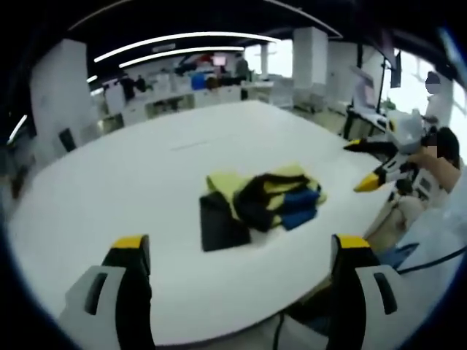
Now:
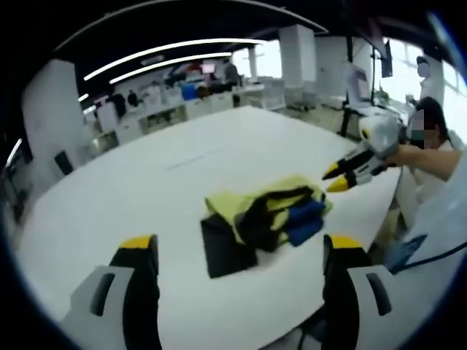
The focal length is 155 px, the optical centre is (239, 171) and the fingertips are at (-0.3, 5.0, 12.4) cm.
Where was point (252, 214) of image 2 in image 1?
[249, 193]
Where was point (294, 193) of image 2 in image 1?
[291, 180]
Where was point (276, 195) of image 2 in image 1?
[274, 178]
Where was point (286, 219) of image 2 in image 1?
[281, 202]
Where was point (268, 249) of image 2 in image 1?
[262, 229]
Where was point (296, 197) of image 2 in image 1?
[293, 184]
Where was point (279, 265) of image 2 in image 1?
[272, 246]
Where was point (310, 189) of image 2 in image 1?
[306, 178]
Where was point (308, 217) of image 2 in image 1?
[302, 204]
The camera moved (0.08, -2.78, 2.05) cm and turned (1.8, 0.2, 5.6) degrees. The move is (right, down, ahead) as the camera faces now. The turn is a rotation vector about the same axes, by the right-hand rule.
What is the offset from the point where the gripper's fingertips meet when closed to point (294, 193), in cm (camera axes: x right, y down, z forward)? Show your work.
Match in image 1: (291, 180)
Lens distortion: too large to triangulate
Depth by eye ≈ 30.7 cm
Right of the camera ≈ 11.5 cm
Down from the camera ≈ 4.6 cm
Offset = (right, down, depth) − fingertips = (11.5, 4.6, 30.7) − (-0.3, 5.0, 12.4) = (11.8, -0.4, 18.3) cm
Would the fingertips close on that exact spot? no
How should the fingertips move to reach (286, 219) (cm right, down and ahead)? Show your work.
Match in image 1: (281, 202)
Lens distortion: too large to triangulate
Depth by eye ≈ 27.7 cm
Right of the camera ≈ 9.0 cm
Down from the camera ≈ 9.1 cm
Offset = (right, down, depth) − fingertips = (9.0, 9.1, 27.7) − (-0.3, 5.0, 12.4) = (9.3, 4.1, 15.3) cm
Would the fingertips close on that exact spot? no
